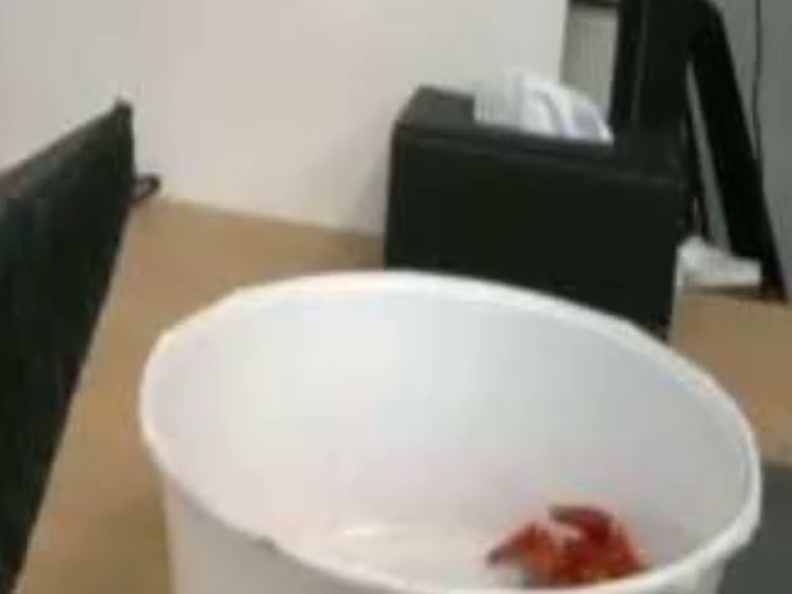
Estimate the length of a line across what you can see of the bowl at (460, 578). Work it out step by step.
Actual size ≈ 18.7 cm
Edge pixels: (172, 578), (719, 578)
Size in the image = 719 - 172 = 547 px
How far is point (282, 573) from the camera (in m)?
0.367
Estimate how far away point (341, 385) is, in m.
0.541
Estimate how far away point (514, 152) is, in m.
0.802
